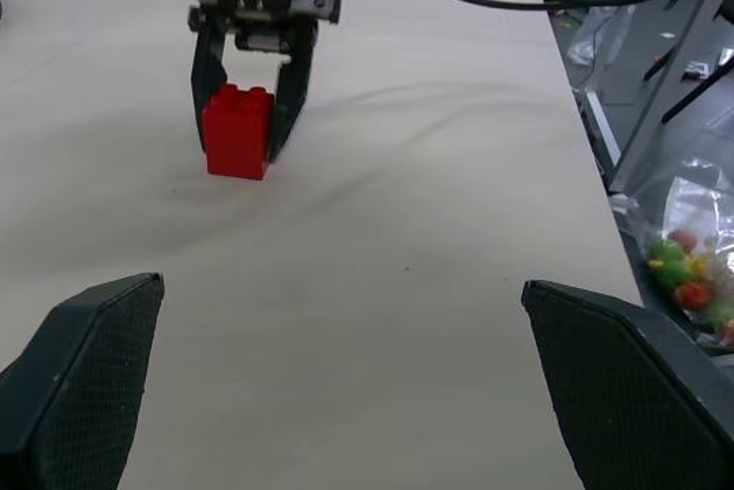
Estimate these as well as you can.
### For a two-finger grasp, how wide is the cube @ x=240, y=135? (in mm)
The cube @ x=240, y=135 is approximately 34 millimetres in width.

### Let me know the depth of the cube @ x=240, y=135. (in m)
From the viewpoint of this photo, the cube @ x=240, y=135 is 0.281 metres away.

